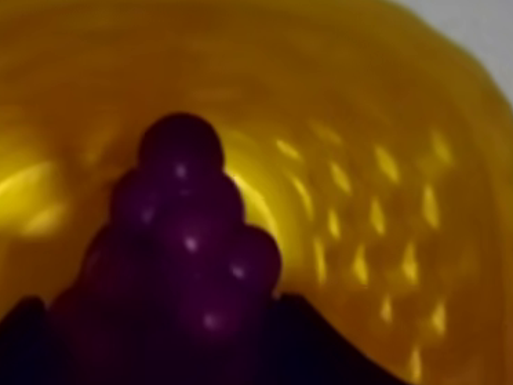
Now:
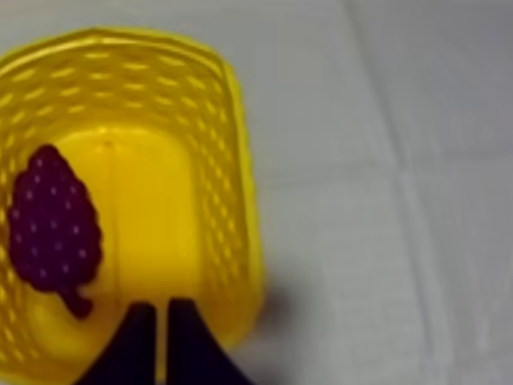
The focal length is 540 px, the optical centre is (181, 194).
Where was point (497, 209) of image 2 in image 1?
out of view
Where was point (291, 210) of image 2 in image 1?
hidden
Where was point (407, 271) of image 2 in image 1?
out of view
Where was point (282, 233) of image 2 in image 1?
hidden
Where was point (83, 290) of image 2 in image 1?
out of view
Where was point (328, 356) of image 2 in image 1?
out of view
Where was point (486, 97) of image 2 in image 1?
out of view
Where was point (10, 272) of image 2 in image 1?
out of view
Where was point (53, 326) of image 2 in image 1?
out of view
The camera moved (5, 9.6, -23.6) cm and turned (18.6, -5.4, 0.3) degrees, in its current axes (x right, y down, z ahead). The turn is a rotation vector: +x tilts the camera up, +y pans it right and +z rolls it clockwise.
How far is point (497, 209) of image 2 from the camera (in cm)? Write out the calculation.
Match in image 1: out of view, so can't triangulate
Depth: about 40.9 cm
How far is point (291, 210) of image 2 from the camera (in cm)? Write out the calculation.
Match in image 1: hidden, so can't triangulate
Depth: about 40.6 cm
